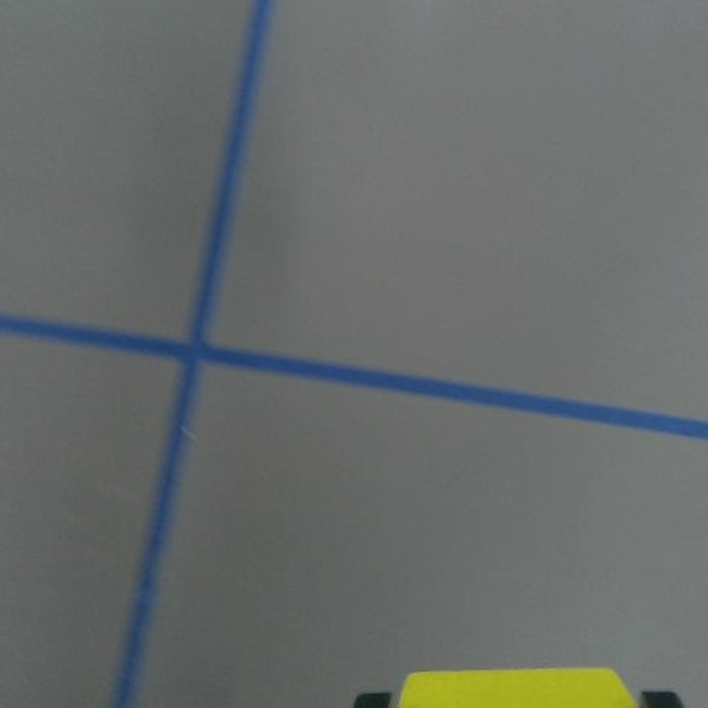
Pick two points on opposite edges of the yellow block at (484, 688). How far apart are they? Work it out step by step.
Real span ~ 4.3 cm
Endpoints: (403, 688), (624, 688)
Span in pixels = 624 - 403 = 221 px
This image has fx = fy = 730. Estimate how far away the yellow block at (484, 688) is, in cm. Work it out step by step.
Depth = focal length * real span / span in pixels = 730 * 4.3 / 221 = 14.2 cm
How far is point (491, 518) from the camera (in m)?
0.394
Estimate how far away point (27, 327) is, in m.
0.385
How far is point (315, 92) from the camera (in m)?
0.391
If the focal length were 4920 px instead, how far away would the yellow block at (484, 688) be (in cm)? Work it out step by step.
Depth = focal length * real span / span in pixels = 4920 * 4.3 / 221 = 95.7 cm
